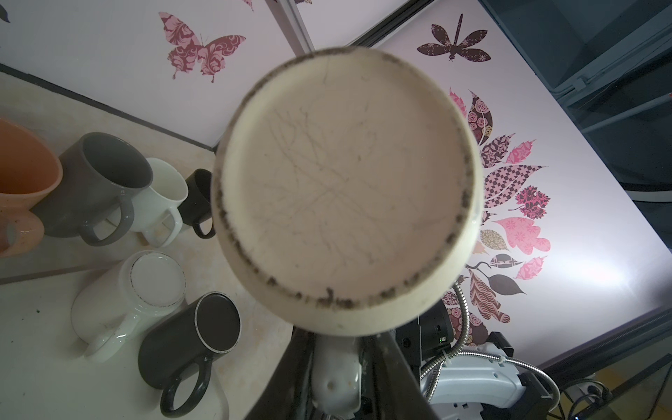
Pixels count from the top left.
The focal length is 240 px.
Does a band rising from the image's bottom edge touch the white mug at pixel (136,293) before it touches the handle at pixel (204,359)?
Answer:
no
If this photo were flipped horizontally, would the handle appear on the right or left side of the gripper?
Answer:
right
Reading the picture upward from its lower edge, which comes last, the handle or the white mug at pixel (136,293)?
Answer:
the white mug
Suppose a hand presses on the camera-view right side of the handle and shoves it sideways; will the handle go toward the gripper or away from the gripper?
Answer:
away from the gripper
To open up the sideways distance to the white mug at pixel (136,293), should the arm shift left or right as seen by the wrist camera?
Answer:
right
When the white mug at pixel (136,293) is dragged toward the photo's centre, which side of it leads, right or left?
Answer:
right
